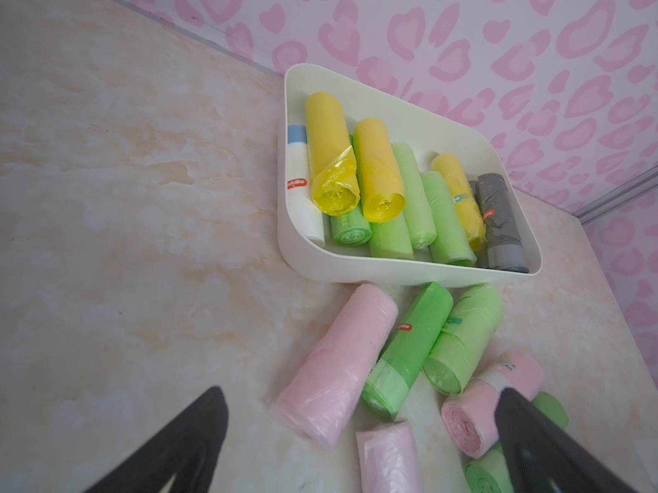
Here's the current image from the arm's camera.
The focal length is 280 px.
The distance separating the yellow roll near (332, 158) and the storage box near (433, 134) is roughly 24.9 cm.
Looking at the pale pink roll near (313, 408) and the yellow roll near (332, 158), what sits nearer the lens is the pale pink roll.
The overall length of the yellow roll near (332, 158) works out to 13.6 cm.
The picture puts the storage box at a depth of 45.9 cm.
